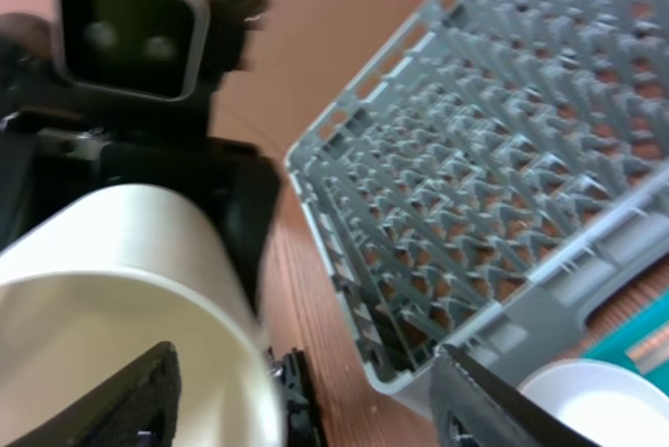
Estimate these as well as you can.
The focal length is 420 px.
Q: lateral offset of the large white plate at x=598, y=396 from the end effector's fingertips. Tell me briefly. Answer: About 23.1 centimetres to the right, I think.
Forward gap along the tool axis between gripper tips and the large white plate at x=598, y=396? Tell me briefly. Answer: Still 16.9 centimetres.
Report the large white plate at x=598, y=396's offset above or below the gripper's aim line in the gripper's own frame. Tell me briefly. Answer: Just 19.9 centimetres down.
